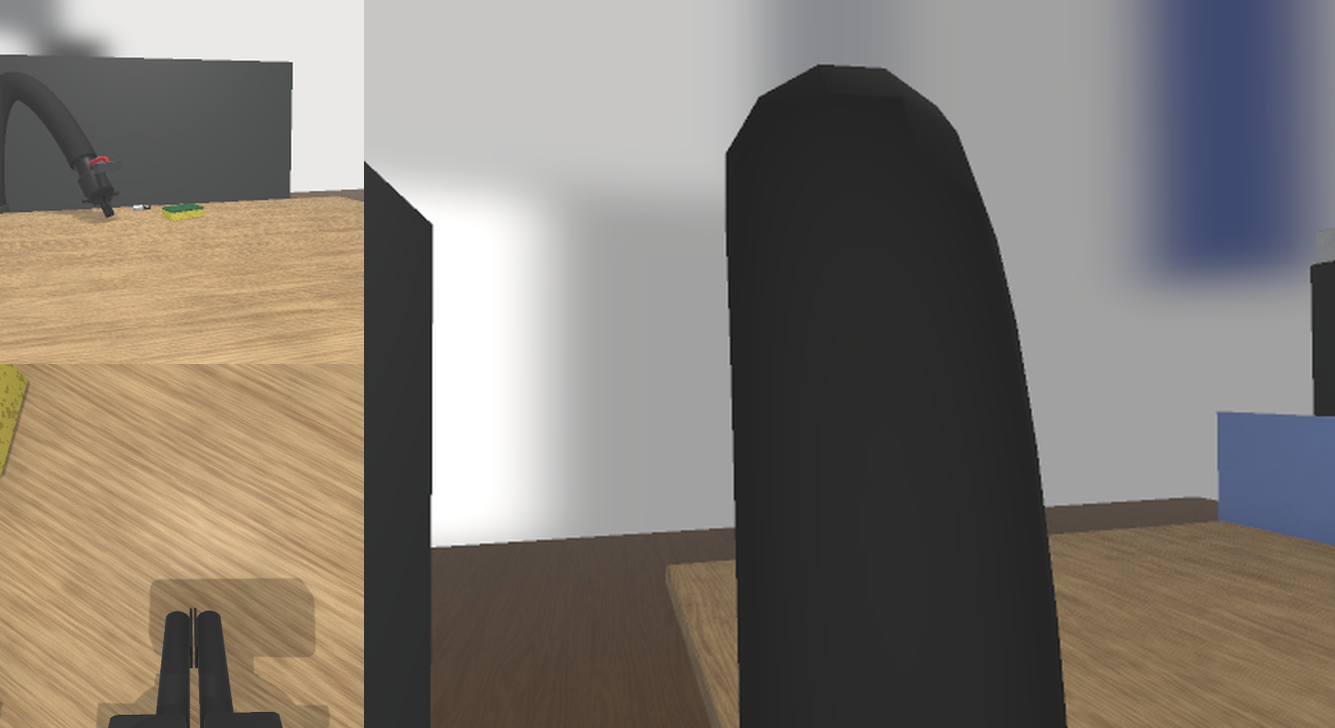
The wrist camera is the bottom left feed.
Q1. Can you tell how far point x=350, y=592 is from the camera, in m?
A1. It's about 0.108 meters away.

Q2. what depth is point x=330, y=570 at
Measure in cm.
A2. Somewhere near 11.0 centimeters.

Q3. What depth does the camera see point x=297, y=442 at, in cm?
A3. Around 11.8 centimeters.

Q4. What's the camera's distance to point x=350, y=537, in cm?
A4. 11.0 centimeters or so.

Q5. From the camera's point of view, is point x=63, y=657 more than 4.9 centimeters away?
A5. yes

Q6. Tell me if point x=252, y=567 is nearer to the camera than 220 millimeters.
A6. yes

